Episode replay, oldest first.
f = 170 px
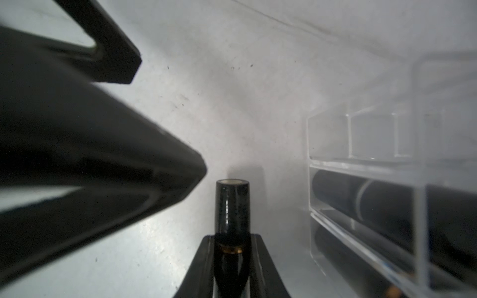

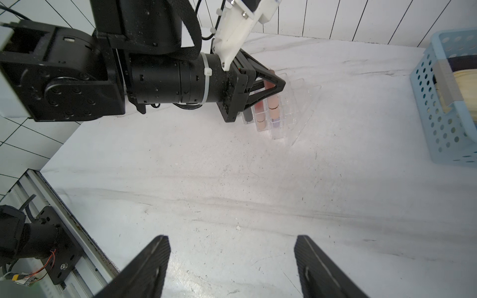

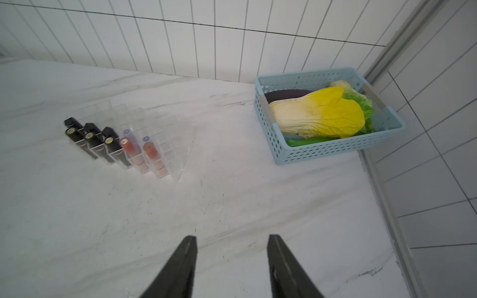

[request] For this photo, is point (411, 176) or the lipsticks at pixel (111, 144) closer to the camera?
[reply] the lipsticks at pixel (111, 144)
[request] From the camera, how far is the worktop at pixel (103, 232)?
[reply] 11.9 inches
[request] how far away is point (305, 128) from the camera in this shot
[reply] 14.9 inches
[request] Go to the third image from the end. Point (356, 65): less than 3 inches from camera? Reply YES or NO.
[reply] NO
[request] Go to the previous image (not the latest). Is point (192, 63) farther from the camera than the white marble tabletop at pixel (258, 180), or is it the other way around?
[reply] the white marble tabletop at pixel (258, 180)
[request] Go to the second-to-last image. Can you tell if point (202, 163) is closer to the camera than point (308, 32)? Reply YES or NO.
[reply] YES
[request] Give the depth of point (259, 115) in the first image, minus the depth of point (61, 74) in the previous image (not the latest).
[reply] -1.4 inches
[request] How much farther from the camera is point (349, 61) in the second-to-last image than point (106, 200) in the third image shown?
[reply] 3.6 inches
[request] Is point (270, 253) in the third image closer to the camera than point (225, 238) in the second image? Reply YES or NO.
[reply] YES
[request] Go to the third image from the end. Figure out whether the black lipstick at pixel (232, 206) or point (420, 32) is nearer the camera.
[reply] the black lipstick at pixel (232, 206)
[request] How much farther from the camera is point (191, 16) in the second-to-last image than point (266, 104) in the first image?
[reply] 1.7 inches
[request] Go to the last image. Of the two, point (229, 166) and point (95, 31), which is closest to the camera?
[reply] point (229, 166)
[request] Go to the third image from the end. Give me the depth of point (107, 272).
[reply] 4.1 inches
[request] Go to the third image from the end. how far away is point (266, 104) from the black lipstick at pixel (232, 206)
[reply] 2.4 inches
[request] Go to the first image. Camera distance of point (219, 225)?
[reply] 3.1 inches
